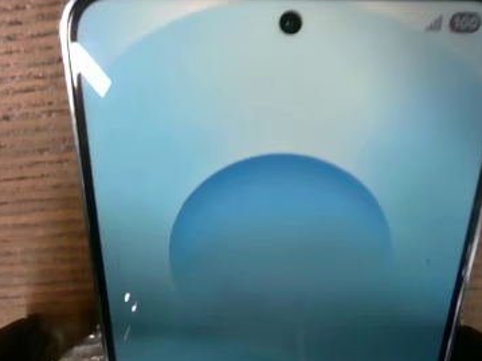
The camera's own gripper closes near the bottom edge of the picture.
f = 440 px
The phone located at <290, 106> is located 5.4 cm from the end effector's fingertips.
